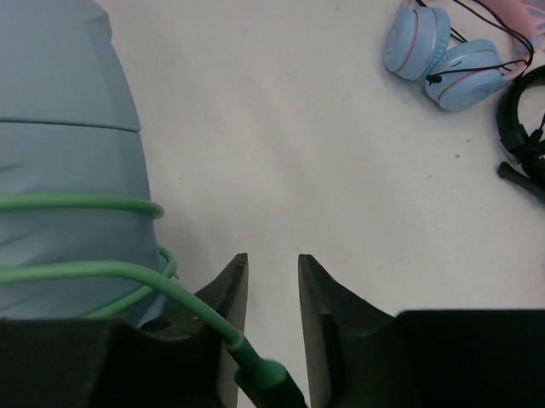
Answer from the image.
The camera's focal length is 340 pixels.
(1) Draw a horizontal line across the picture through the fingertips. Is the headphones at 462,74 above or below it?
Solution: above
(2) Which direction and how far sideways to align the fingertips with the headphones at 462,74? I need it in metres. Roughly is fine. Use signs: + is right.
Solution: 0.21
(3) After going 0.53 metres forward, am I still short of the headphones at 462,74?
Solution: no
